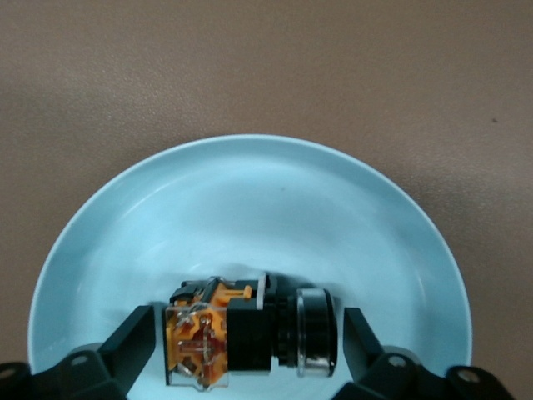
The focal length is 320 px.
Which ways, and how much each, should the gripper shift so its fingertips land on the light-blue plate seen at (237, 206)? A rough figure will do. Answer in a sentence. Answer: The arm brings its fingertips to the light-blue plate by translating the gripper 0cm left, 6cm up and 2cm back.
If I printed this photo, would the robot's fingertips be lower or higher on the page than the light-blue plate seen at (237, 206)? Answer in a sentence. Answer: The robot's fingertips are lower in the photo.
